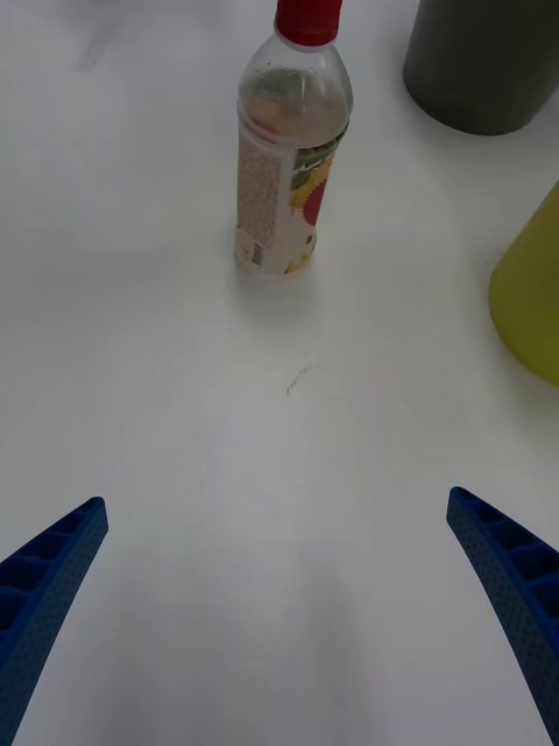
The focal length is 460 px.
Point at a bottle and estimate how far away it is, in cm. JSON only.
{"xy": [296, 101], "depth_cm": 23.9}
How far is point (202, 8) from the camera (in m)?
0.497
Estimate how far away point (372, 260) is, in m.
0.403
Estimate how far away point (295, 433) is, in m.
0.336
